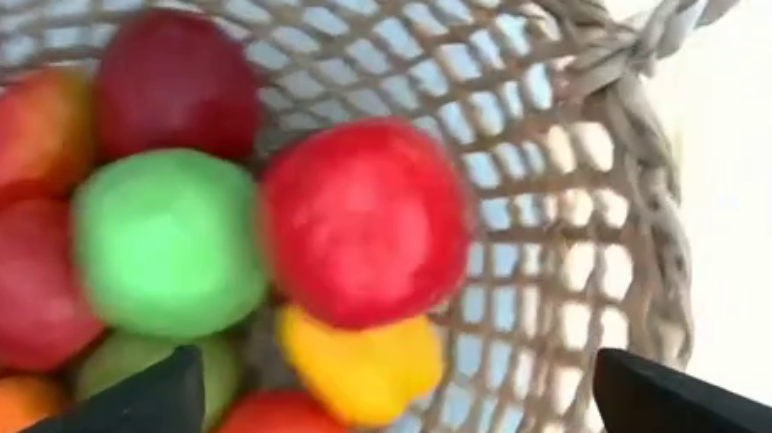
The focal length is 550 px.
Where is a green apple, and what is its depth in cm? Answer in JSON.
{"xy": [166, 244], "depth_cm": 19.8}
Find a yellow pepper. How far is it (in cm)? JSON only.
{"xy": [361, 364], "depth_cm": 24.0}
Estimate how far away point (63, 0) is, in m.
0.257
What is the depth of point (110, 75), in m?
0.248
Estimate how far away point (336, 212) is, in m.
0.185
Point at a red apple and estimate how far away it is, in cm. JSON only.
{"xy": [364, 220], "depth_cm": 18.5}
